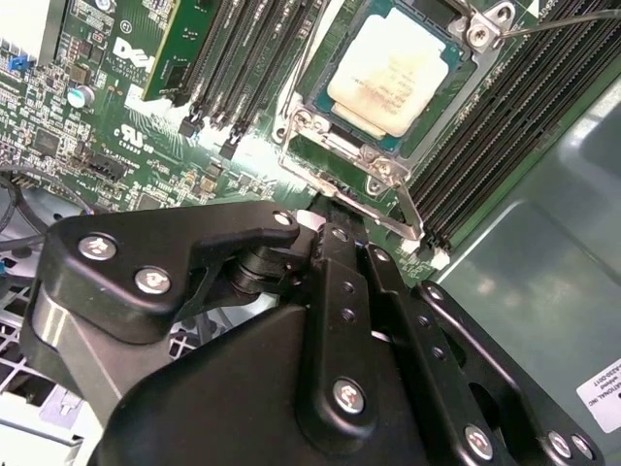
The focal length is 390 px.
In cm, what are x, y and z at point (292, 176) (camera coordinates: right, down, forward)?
(-0.8, -2.9, 20.3)

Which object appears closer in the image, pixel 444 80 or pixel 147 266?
pixel 147 266

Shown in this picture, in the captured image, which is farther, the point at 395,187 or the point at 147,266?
the point at 395,187

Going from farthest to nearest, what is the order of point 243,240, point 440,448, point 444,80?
point 444,80, point 243,240, point 440,448

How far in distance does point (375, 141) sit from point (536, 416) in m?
0.13

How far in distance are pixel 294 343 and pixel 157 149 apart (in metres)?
0.15

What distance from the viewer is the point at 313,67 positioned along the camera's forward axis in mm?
173

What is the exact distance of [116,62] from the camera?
6.91 inches

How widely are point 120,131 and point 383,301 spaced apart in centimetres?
16.0

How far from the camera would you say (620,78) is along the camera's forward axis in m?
0.17

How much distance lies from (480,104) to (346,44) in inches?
2.73

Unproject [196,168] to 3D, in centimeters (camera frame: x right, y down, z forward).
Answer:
(-5.9, -3.3, 20.1)

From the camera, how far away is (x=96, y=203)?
0.701ft

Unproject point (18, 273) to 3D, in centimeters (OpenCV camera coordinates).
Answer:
(-17.6, 2.6, 23.1)

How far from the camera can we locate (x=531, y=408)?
0.282 ft

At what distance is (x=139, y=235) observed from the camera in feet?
0.26

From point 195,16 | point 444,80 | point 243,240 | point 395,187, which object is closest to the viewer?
point 243,240

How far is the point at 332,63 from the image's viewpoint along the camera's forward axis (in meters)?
0.17

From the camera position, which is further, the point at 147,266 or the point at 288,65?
the point at 288,65

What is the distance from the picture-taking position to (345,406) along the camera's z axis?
60 millimetres

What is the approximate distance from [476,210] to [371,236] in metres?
0.06

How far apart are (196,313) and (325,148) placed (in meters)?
0.12

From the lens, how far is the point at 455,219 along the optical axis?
8.24 inches
